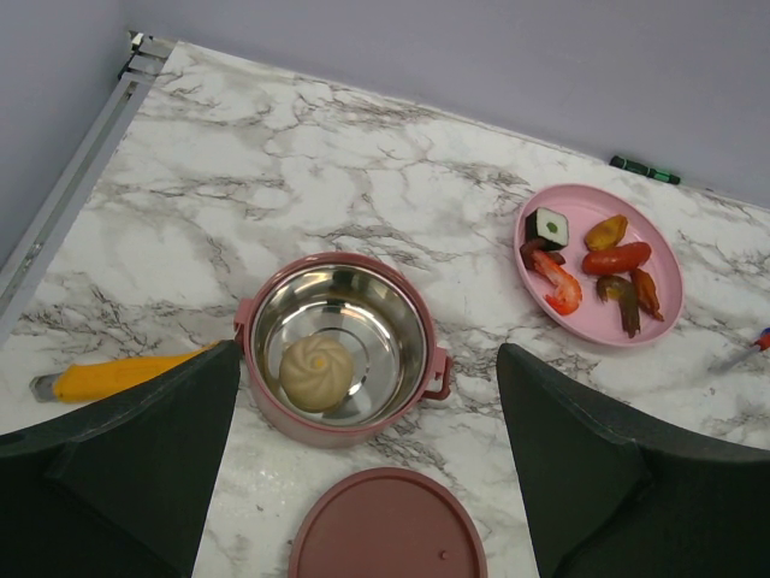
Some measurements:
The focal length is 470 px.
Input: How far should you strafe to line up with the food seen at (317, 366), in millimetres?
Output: Maybe 48 mm to the left.
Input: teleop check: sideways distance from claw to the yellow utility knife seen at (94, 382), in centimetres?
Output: Roughly 21.2 cm to the left.
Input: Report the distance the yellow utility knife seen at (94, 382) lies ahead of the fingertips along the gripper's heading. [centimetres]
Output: Roughly 9.2 cm.
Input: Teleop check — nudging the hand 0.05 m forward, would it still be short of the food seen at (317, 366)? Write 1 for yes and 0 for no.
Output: 1
